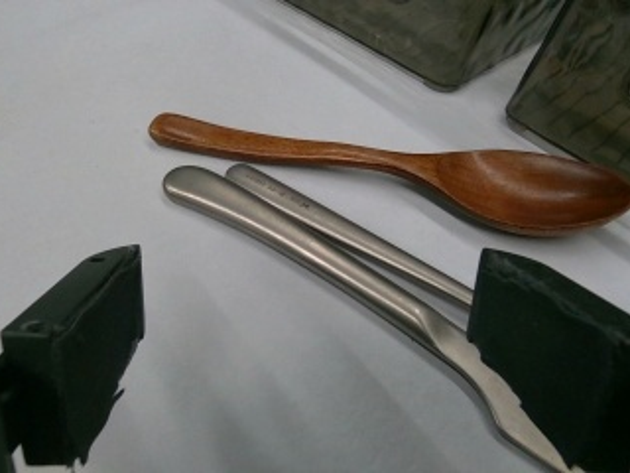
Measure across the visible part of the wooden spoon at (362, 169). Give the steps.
True span ≈ 17.7 cm
Edges: (156, 140), (629, 208)
Span in pixels = √((629 − 156)² + (208 − 140)²) = 478 px
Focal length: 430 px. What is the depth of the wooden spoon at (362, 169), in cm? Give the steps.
Distance = focal length × true span / span in pixels = 430 × 17.7 / 478 = 15.9 cm
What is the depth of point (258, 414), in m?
0.118
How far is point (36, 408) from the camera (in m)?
0.060
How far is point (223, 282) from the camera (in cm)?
14.3
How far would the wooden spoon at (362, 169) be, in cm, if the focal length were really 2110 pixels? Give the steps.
Distance = focal length × true span / span in pixels = 2110 × 17.7 / 478 = 78.1 cm
